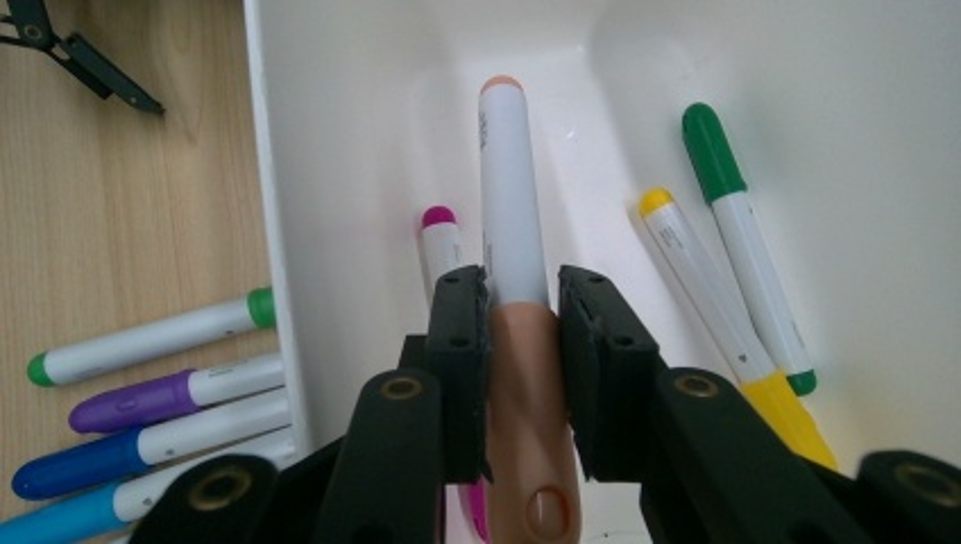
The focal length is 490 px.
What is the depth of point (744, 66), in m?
0.213
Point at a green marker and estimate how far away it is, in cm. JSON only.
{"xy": [708, 150], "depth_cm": 21.6}
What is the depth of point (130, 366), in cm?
19.9
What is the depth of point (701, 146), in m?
0.218
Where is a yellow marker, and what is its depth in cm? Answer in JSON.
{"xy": [762, 379], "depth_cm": 19.7}
